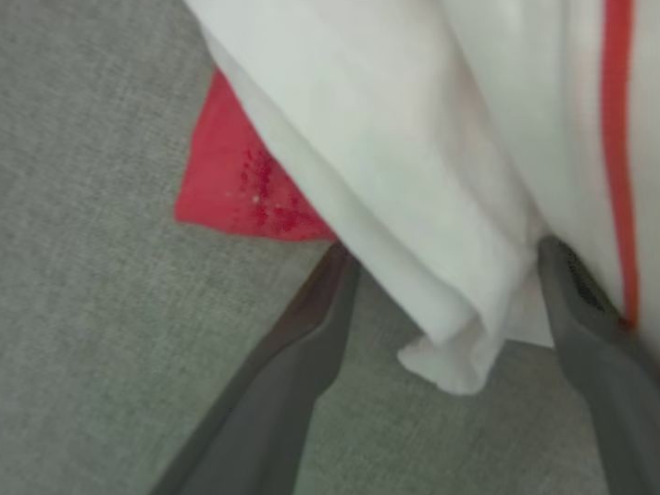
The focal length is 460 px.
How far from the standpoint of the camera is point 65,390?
121mm

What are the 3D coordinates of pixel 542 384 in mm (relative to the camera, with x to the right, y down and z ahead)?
(49, 33, 100)

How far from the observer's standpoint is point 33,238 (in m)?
0.118

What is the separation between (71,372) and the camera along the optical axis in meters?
0.120

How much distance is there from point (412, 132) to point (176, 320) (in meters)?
0.069

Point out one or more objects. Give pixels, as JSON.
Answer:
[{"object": "white sleeve", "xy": [395, 137]}]

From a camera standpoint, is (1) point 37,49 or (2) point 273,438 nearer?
(2) point 273,438

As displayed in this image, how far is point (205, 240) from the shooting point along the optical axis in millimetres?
109

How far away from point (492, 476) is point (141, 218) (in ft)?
0.333

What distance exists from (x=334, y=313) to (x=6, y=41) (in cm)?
9.8

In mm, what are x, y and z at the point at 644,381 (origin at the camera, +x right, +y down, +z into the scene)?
(47, 21, 60)

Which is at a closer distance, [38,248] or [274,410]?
[274,410]

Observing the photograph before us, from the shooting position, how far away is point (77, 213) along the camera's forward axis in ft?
0.376

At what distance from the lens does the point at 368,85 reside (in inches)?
3.27

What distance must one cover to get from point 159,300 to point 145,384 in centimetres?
2.0

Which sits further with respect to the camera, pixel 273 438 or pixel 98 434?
pixel 98 434

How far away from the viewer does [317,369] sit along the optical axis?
8.4 cm

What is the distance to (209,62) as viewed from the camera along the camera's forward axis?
104 mm
